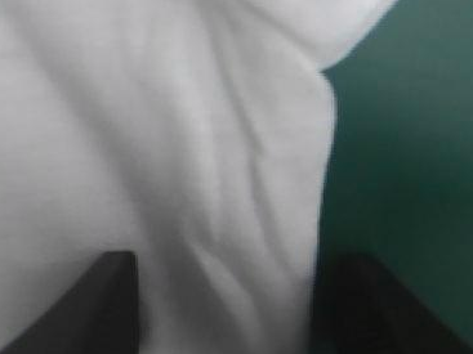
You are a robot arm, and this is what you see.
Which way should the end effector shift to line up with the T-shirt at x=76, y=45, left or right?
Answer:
I'm going with left.
